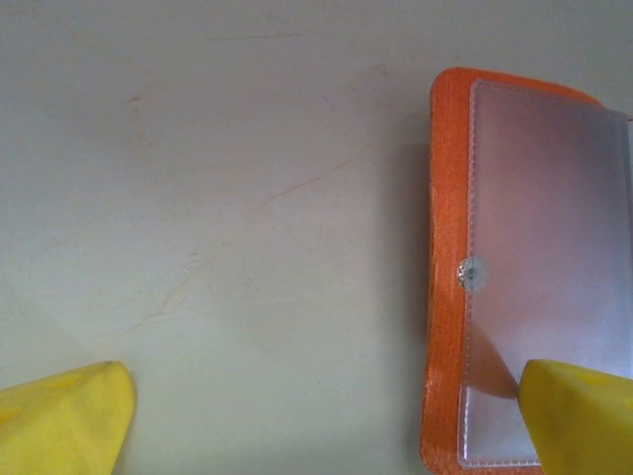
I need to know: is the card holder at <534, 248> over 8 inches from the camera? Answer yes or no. no
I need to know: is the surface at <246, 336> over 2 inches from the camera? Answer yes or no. yes
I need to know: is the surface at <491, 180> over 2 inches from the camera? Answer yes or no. yes
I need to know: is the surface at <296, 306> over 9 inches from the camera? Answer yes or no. no
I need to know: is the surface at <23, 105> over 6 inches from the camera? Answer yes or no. no
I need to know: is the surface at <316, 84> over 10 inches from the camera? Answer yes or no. no
